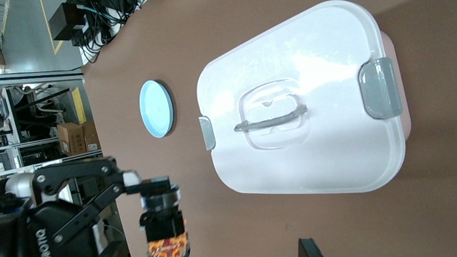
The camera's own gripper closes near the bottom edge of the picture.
Question: How much lateral travel brings the tool tip in line with the switch at x=165, y=237 in mm? No need to be exact.
Answer: left 49 millimetres

Question: How far must I push the gripper forward so the fingertips line up with the switch at x=165, y=237 in mm? No need to be exact.
Answer: 98 millimetres

